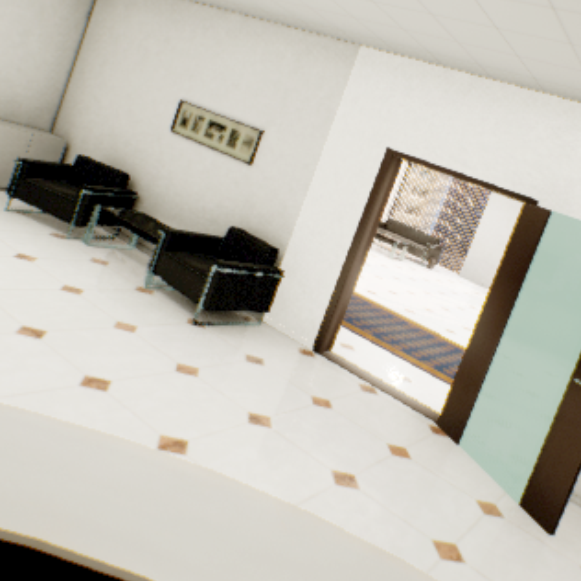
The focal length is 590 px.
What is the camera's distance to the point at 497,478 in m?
4.47

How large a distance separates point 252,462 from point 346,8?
3.41 meters

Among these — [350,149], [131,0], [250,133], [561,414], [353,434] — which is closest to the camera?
[561,414]

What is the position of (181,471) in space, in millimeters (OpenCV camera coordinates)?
(-215, 373, 1356)

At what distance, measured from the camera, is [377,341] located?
699cm

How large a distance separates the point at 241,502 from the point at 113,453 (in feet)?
0.94

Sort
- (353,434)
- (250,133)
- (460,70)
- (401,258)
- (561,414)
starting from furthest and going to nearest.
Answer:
(401,258)
(250,133)
(460,70)
(353,434)
(561,414)

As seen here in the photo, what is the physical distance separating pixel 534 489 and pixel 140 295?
152 inches

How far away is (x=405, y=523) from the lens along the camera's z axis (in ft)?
11.7

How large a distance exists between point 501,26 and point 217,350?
3382mm

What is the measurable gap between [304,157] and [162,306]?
2.01 metres

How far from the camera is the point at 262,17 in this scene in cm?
631

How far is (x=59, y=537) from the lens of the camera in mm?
1091

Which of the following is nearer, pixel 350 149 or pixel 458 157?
pixel 458 157

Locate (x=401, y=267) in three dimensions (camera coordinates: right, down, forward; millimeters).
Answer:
(2674, -574, 13635)

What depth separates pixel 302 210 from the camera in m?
6.09

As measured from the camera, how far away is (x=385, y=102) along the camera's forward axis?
18.1 ft

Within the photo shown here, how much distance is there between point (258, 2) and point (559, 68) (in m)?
3.16

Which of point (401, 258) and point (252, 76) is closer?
point (252, 76)

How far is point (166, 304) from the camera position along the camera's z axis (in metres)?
5.91

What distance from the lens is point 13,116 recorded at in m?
8.21

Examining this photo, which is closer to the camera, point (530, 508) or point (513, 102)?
point (530, 508)

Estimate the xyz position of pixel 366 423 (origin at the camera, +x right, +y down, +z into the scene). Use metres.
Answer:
(0.63, 1.02, 4.71)
